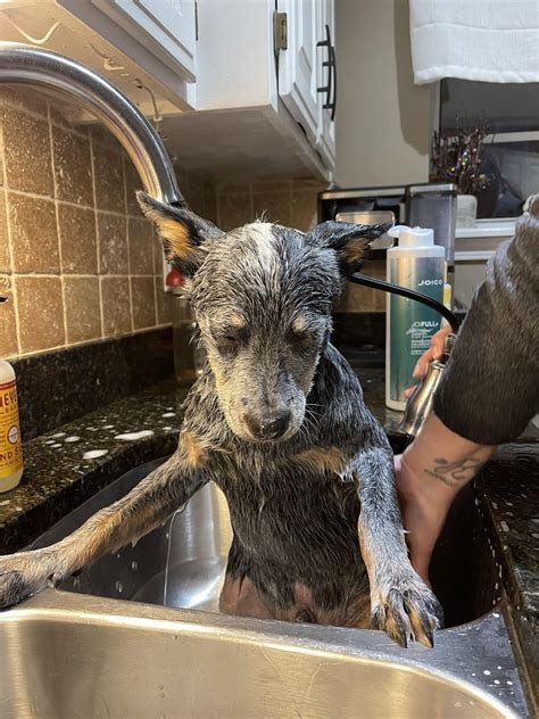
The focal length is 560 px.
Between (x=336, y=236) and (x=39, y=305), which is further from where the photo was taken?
(x=39, y=305)

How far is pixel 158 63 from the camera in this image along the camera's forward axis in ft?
3.01

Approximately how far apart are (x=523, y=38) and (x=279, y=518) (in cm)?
218

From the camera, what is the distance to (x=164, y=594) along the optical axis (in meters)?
0.97

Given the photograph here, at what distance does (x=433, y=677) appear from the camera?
442 millimetres

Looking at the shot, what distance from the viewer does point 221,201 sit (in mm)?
2109

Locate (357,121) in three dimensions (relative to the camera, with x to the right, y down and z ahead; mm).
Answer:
(370, -999, 2332)

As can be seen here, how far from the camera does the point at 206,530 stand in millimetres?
1062

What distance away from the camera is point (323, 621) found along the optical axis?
2.46 ft

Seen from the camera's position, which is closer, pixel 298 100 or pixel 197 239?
pixel 197 239

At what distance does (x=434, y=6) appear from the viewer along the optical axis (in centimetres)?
204

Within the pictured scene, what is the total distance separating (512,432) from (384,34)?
221cm

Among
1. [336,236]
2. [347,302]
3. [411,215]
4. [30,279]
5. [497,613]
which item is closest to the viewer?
[497,613]

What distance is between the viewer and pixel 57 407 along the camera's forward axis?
3.40 ft

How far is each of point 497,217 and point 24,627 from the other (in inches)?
94.0

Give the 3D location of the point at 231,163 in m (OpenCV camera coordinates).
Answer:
(-0.12, -0.59, 1.68)

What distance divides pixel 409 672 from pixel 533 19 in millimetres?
2356

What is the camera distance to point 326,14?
5.40 feet

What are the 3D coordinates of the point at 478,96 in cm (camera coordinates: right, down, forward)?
(90, -114, 240)

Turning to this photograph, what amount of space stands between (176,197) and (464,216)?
1.80 metres

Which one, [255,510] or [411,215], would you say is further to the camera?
[411,215]

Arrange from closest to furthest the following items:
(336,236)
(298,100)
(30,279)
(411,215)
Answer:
1. (336,236)
2. (30,279)
3. (298,100)
4. (411,215)

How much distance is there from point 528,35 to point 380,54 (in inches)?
21.7
